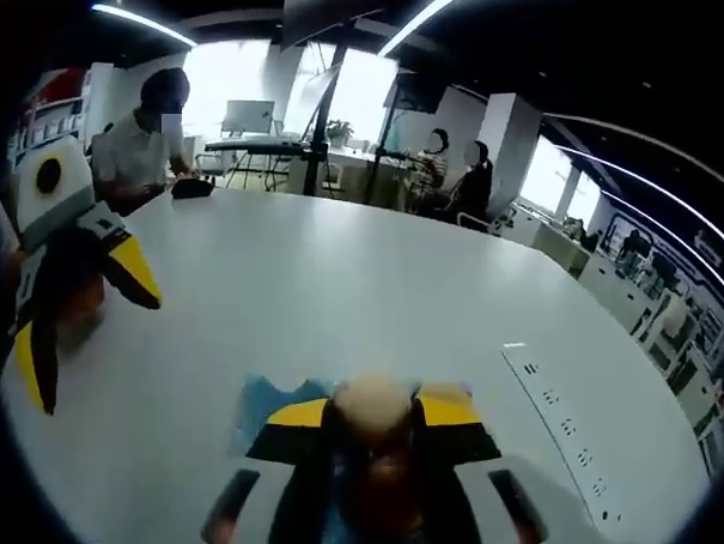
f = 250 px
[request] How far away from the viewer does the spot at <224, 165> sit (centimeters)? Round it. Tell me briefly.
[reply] The camera sees the spot at <224, 165> at a depth of 227cm.
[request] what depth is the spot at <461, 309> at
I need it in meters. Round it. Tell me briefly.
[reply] From the viewpoint of this photo, the spot at <461, 309> is 0.29m away.
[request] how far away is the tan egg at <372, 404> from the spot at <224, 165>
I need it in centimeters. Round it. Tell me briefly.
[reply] Between the spot at <224, 165> and the tan egg at <372, 404>, the distance is 291cm.
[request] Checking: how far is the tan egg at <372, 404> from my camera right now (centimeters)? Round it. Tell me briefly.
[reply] From the lens, the tan egg at <372, 404> is about 10cm away.
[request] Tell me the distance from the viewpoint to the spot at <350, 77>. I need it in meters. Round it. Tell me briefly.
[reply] The depth of the spot at <350, 77> is 3.13m.
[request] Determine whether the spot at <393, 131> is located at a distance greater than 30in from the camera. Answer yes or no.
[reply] Yes.
